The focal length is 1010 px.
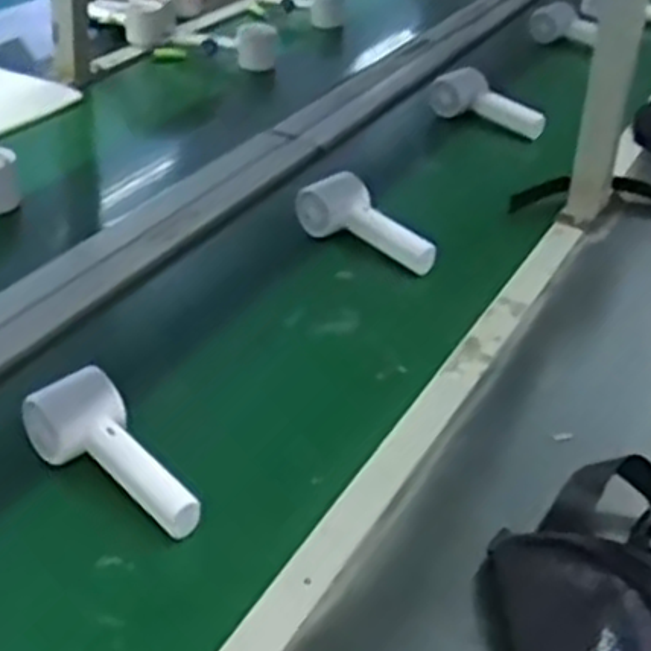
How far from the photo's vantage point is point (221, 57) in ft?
4.737

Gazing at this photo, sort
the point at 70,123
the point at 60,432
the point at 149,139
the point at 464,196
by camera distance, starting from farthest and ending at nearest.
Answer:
the point at 149,139 → the point at 70,123 → the point at 464,196 → the point at 60,432

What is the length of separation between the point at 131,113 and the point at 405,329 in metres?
0.795

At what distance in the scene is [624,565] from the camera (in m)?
0.622

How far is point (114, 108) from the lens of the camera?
1.562 metres

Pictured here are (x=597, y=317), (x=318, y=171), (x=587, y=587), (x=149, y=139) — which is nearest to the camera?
(x=587, y=587)

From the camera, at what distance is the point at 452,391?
866 mm

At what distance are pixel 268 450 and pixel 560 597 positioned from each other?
24.2 cm

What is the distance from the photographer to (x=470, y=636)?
0.655 m

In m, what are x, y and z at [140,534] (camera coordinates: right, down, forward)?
(-0.126, 0.142, 0.696)

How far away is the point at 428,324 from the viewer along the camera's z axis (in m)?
0.985

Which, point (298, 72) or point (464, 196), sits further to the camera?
point (298, 72)

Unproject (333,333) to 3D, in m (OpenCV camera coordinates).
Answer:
(0.007, 0.007, 0.901)

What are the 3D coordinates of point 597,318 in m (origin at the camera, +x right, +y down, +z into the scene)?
(0.256, -0.007, 0.977)

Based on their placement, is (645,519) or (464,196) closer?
(645,519)

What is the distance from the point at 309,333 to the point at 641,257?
370 millimetres

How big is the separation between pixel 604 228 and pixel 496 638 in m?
0.554

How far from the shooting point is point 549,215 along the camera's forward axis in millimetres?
1123

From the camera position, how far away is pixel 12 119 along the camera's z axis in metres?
1.259

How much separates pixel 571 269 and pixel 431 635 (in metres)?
0.482

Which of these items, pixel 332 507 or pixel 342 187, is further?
pixel 342 187

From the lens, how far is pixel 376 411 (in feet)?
2.730

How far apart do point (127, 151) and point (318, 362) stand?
0.876 m
